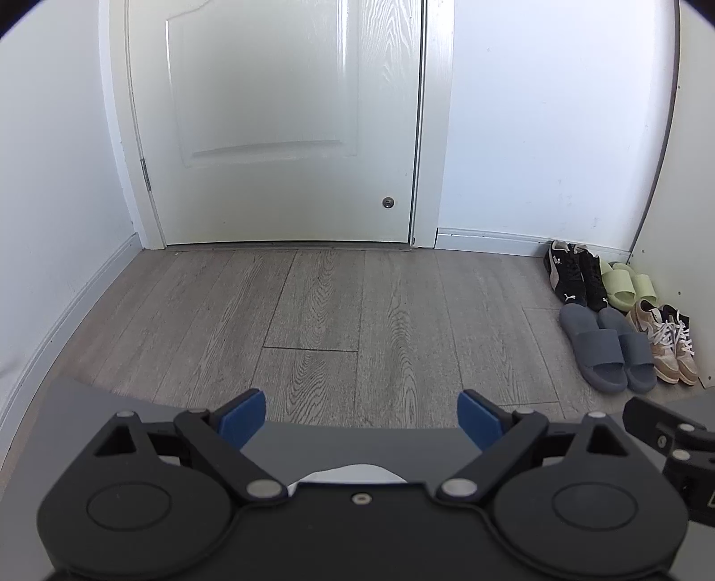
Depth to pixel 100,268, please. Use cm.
Roughly 76.9 centimetres from the viewpoint.
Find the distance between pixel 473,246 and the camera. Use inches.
I'd estimate 37.6 inches.
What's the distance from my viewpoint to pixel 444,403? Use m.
Close to 0.577 metres.
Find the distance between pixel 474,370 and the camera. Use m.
Looks like 0.633 metres.
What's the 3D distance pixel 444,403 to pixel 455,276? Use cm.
Around 40.1 centimetres.
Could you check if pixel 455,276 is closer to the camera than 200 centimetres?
Yes.
